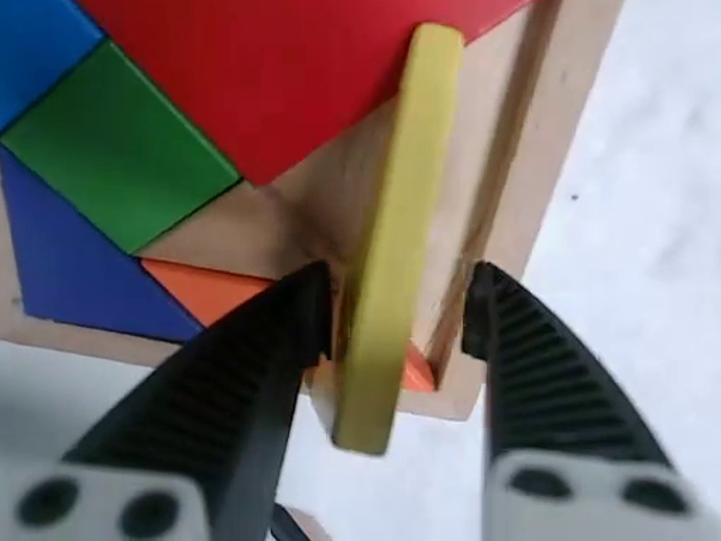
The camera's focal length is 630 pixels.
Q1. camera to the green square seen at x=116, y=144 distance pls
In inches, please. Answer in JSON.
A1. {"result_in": 5}

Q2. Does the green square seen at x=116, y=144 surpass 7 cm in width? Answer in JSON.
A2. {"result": false}

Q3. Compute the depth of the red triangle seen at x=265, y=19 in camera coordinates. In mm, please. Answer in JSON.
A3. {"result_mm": 108}

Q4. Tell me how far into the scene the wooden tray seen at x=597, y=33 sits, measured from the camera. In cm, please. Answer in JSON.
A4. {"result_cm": 11}

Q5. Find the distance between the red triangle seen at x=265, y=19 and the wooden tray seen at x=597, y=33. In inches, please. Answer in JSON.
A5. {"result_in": 2}

